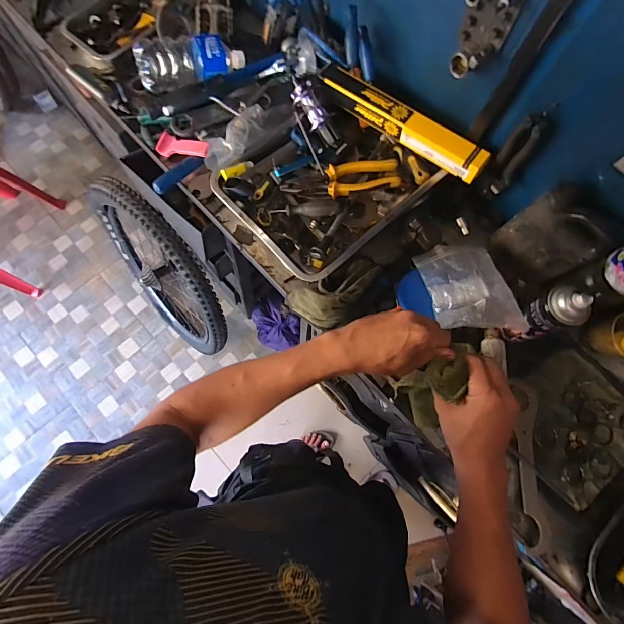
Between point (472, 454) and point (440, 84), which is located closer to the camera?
point (472, 454)

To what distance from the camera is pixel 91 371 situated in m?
1.440

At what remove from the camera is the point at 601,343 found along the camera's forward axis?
612 millimetres

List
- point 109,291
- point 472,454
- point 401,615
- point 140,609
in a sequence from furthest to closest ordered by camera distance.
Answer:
point 109,291 → point 472,454 → point 401,615 → point 140,609

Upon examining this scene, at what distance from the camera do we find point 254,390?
39.5cm

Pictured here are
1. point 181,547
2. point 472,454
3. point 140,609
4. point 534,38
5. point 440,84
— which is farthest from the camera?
point 440,84

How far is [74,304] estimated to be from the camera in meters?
1.524

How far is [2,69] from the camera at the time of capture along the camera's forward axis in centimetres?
158.0

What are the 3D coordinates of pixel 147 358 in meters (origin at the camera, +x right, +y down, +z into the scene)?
(-0.680, 0.191, 1.463)

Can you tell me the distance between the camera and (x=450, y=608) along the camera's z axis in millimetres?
398

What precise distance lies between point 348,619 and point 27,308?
178.5 centimetres

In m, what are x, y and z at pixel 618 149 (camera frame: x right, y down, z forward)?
(0.419, -0.222, 0.483)

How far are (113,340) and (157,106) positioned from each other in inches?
42.23

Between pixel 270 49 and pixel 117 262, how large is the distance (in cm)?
117.1

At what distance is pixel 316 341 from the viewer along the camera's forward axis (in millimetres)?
409

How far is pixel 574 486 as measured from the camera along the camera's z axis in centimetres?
58.9

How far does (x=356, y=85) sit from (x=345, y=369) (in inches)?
21.74

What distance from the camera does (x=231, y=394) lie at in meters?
0.395

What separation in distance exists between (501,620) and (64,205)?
203.9 centimetres

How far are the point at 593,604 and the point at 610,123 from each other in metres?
0.701

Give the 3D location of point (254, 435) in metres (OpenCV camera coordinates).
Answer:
(-0.221, 0.475, 1.362)

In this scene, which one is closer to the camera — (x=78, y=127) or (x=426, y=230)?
(x=426, y=230)

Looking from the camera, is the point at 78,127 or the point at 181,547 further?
the point at 78,127
